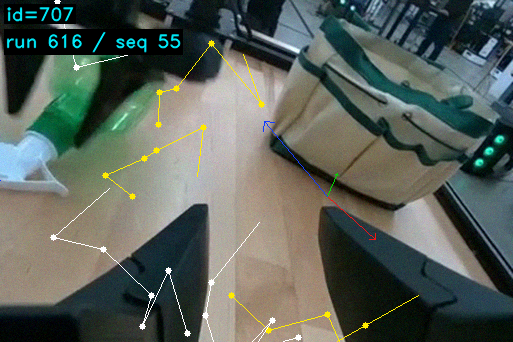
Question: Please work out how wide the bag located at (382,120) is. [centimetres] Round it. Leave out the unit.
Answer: 20

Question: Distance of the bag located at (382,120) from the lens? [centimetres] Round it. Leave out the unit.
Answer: 38

